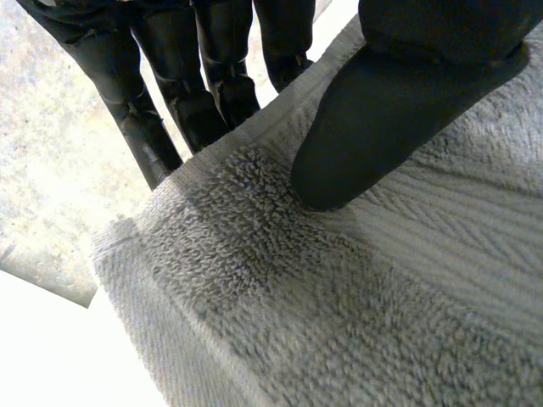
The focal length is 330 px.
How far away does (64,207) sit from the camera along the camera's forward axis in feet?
1.62

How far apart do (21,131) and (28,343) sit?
0.905ft

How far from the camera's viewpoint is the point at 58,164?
475 mm

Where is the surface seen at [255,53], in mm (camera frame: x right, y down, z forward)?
(-27, -248, 540)

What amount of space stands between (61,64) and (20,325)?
34.1cm

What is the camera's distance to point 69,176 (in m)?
0.48

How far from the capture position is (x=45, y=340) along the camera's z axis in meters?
0.41

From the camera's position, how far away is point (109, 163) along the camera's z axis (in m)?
0.50

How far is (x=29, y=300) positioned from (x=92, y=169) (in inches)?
7.93

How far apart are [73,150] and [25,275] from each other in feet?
0.67

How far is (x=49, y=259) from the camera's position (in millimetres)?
502

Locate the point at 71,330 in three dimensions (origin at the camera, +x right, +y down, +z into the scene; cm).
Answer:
(-27.9, 17.3, 45.9)

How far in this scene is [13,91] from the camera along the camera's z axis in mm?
432

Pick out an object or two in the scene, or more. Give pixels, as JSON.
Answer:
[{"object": "towel", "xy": [322, 321]}]

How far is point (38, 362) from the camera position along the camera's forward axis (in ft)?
1.23
